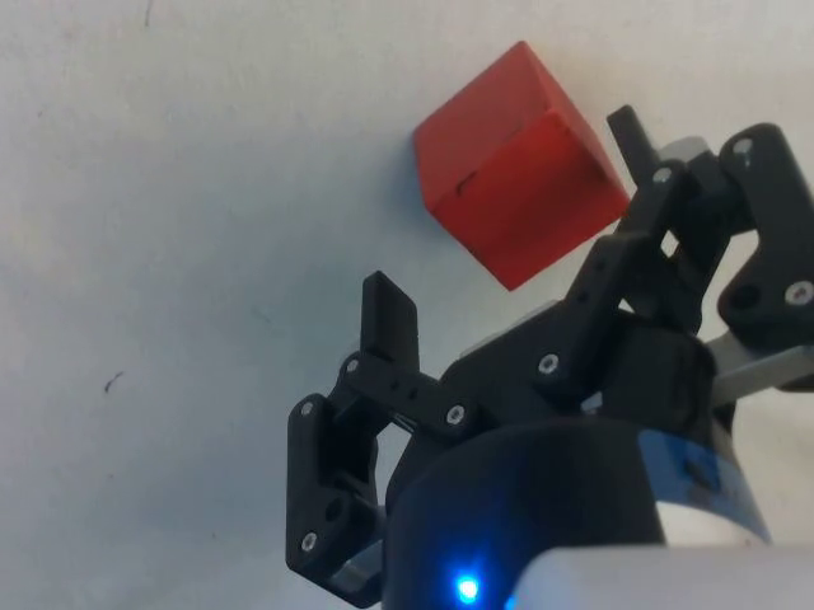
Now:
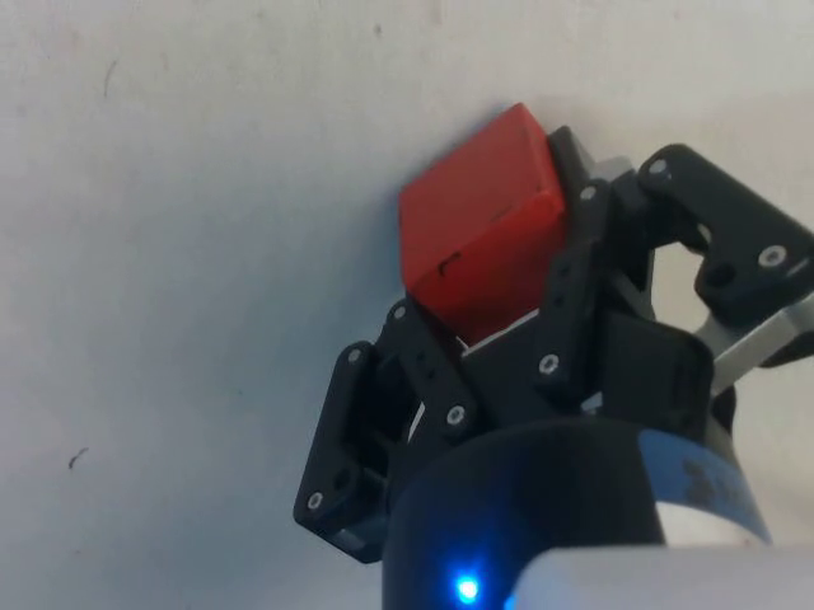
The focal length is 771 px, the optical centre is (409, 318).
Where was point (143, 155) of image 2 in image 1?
[181, 82]
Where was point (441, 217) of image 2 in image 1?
[463, 145]
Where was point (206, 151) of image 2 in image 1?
[240, 80]
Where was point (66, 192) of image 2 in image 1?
[109, 117]
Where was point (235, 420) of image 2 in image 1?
[262, 347]
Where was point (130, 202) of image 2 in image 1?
[168, 129]
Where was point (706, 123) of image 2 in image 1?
[719, 60]
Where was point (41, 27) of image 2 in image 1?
out of view
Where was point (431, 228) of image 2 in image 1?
[453, 155]
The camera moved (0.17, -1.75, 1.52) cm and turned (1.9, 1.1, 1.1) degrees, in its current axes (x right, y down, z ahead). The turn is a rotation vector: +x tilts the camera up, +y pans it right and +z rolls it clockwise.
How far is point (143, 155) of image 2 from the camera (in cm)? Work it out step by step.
Same point in image 1: (181, 82)
Lens distortion: small
Without the rotation = (181, 82) rotated by (-1.9, -1.1, -1.1) degrees = (163, 113)
Disparity in y = 113 - 155 = -42 px
Pixels from centre = 113 - 318 = -205 px
Depth = (focal length × move down - pixels from centre × move ahead) / disparity = (771 × (-1.75) - (-205) × 1.52) / (-42) = (-1349.25 - (-311.6)) / (-42) = -1037.65 / (-42) = 24.7 cm
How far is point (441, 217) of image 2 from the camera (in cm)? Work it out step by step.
Same point in image 1: (463, 145)
Lens distortion: small
Without the rotation = (463, 145) rotated by (-1.9, -1.1, -1.1) degrees = (445, 171)
Disparity in y = 171 - 217 = -46 px
Pixels from centre = 171 - 318 = -147 px
Depth = (focal length × move down - pixels from centre × move ahead) / disparity = (771 × (-1.75) - (-147) × 1.52) / (-46) = (-1349.25 - (-223.44)) / (-46) = -1125.81 / (-46) = 24.5 cm
